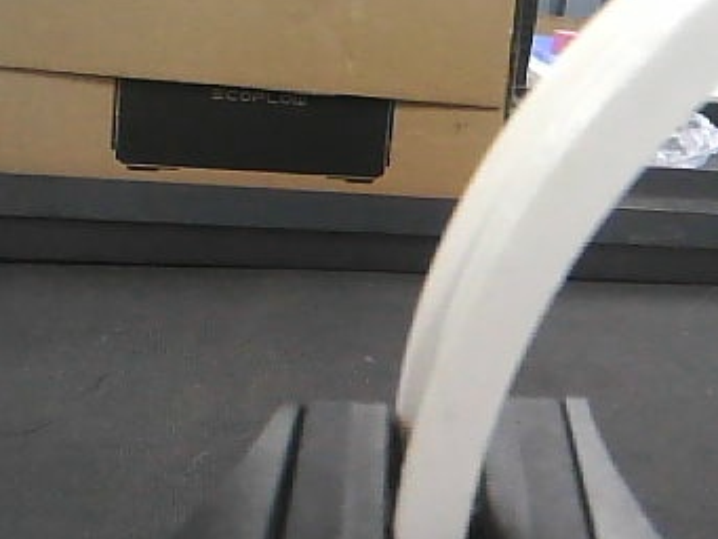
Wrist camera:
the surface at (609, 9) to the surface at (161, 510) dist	57.4 centimetres
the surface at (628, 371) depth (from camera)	83.6 centimetres
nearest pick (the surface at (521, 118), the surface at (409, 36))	The surface at (521, 118)
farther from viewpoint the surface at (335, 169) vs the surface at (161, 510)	The surface at (335, 169)
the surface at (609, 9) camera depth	9.0 centimetres
